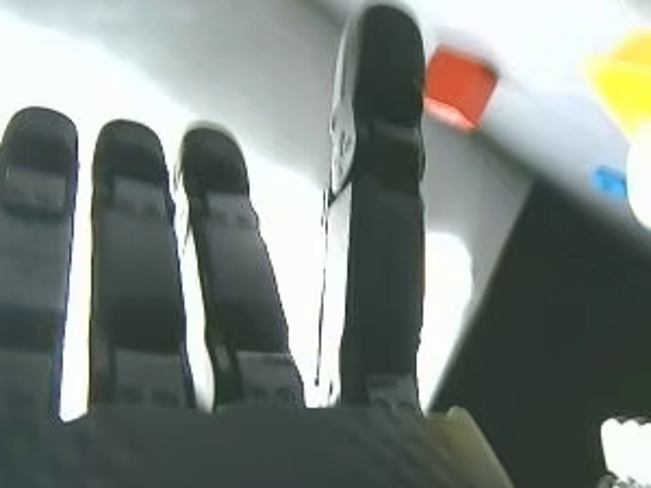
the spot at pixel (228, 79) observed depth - 479 mm.
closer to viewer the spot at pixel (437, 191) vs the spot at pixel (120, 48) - The spot at pixel (120, 48).
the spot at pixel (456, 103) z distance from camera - 442 mm.
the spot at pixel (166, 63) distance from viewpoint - 450 mm.
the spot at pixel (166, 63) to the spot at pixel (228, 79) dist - 44 mm.
